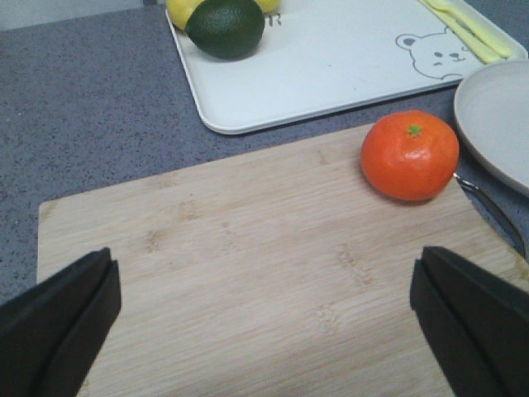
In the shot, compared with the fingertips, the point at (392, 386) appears lower.
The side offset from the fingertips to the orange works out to 0.108 m right.
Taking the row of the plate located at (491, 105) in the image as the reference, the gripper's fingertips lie below it.
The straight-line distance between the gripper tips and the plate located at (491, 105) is 0.399 m.
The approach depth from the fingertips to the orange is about 0.186 m.
